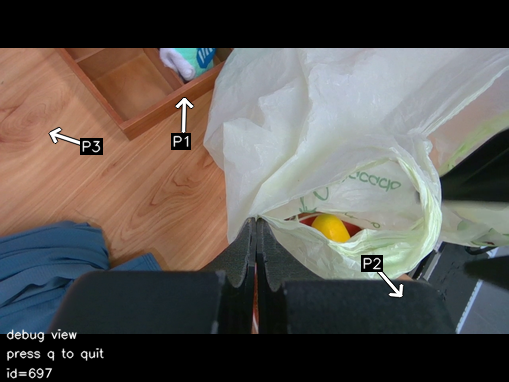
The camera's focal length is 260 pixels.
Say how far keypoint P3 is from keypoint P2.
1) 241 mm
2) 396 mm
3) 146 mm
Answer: 2) 396 mm
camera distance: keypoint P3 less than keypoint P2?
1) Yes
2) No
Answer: 2) No
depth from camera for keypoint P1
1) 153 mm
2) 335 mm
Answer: 2) 335 mm
